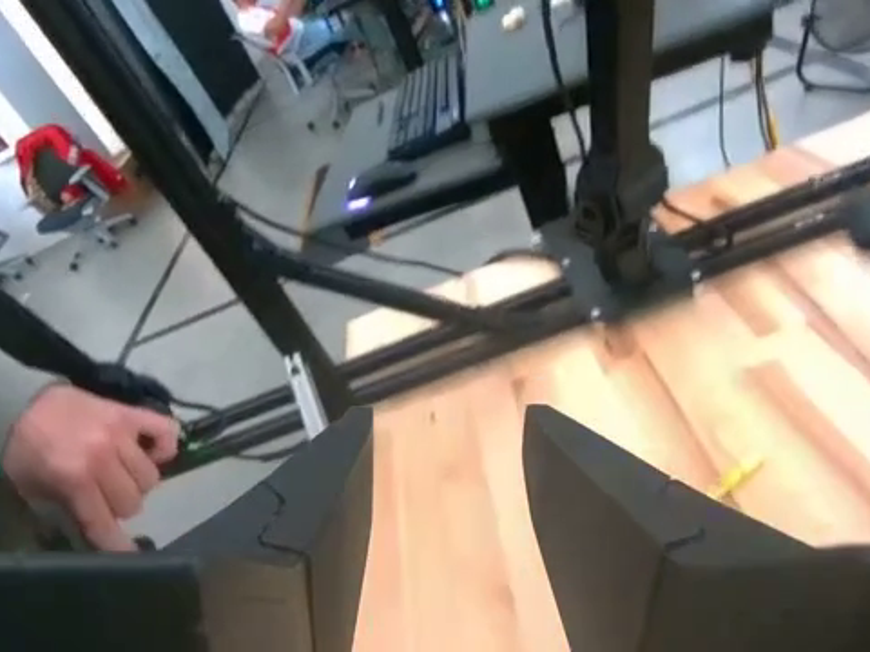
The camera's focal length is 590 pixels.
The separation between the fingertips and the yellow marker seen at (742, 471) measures 0.44 m.
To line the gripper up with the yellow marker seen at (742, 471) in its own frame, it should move 0.26 m right and 0.21 m down.
